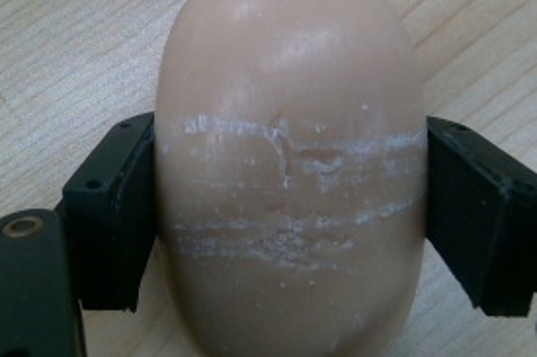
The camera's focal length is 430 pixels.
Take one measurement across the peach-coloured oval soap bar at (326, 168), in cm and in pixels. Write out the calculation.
Real span: about 5.2 cm
Endpoints: (157, 168), (424, 168)
Span in pixels = 424 - 157 = 267 px
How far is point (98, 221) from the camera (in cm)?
6.9
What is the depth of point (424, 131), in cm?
8.4
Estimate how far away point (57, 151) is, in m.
0.106
